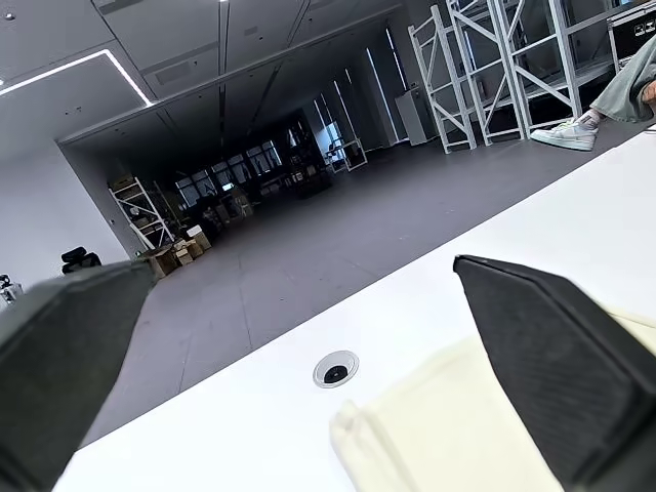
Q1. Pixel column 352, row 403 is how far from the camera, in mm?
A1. ~350 mm

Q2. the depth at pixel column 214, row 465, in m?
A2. ~0.351 m

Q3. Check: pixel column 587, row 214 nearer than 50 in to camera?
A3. Yes

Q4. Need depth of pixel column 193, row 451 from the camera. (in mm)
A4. ~388 mm

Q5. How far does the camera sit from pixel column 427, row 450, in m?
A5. ~0.265 m

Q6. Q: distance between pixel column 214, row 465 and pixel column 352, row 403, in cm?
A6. ~17.0 cm

